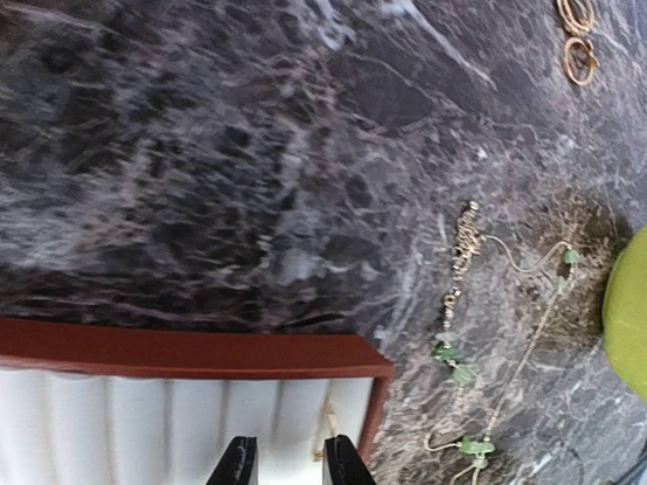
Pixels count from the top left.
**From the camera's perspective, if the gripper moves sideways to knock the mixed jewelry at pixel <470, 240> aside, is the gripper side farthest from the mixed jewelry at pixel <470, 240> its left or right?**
left

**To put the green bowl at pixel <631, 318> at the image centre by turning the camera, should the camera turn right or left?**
right

